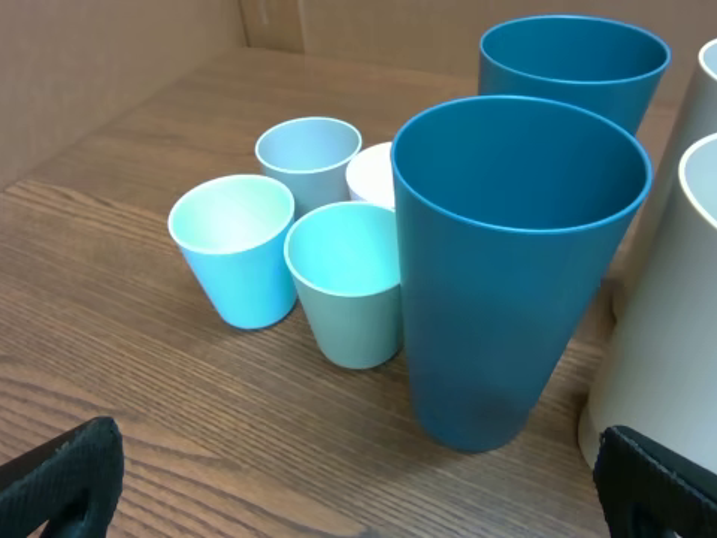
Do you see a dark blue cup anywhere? yes
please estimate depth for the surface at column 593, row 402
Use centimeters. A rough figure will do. 24 centimeters
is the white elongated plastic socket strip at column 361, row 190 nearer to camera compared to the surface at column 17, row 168 not found
